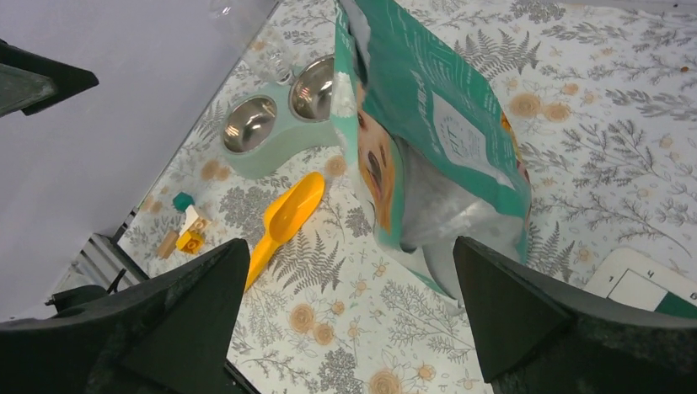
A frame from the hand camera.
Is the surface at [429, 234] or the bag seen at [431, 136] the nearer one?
The bag seen at [431, 136]
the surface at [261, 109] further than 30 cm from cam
Yes
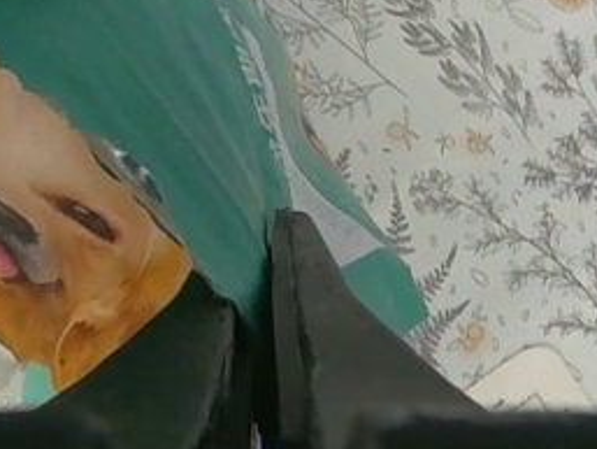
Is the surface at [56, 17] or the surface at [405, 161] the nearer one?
The surface at [56, 17]
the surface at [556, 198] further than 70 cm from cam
No
